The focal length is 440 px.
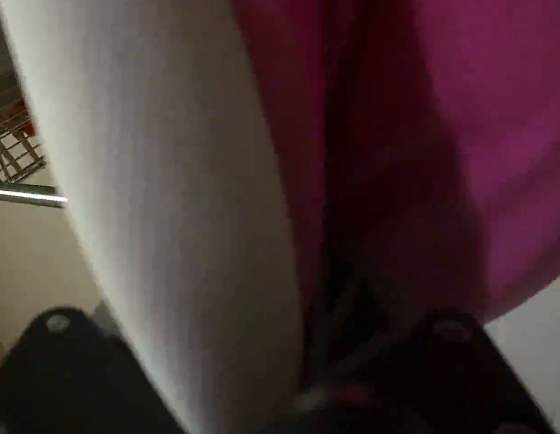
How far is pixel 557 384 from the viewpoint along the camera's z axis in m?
1.155

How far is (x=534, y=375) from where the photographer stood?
3.810ft

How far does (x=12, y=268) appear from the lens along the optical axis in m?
1.749

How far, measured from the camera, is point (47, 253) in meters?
1.585
